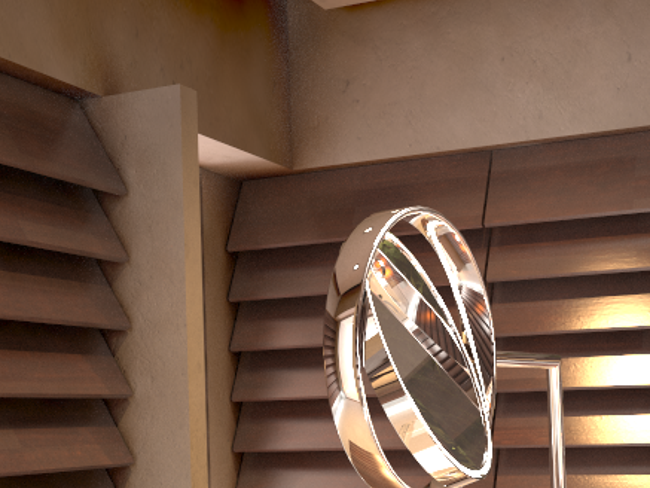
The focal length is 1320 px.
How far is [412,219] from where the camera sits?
0.86 meters

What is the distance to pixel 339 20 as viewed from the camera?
5.01 metres

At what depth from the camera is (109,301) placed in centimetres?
363

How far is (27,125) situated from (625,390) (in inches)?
87.8

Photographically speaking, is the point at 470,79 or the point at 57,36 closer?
the point at 57,36

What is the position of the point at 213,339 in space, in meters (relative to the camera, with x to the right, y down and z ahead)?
(-0.41, 0.35, 4.86)

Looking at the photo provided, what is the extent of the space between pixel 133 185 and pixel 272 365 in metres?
1.44

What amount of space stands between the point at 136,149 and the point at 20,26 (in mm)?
495

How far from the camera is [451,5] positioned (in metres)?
4.86

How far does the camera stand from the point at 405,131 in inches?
192

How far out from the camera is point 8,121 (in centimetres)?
331

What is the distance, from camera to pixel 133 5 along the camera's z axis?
3986mm

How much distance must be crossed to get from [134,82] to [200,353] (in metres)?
0.87

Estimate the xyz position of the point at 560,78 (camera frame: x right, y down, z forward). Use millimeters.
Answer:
(787, -555, 4683)

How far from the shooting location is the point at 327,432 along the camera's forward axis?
4.80 m

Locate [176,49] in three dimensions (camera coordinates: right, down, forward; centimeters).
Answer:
(-47, -61, 422)

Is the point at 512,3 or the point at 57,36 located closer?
the point at 57,36

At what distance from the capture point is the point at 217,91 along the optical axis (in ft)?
14.7

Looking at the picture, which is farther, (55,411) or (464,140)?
(464,140)

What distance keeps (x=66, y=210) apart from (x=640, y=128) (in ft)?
6.77

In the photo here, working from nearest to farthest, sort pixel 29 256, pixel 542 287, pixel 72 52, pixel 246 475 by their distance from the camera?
pixel 29 256 < pixel 72 52 < pixel 542 287 < pixel 246 475

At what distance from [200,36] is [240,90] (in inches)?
12.5

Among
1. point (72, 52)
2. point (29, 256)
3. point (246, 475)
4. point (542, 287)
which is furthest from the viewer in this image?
point (246, 475)
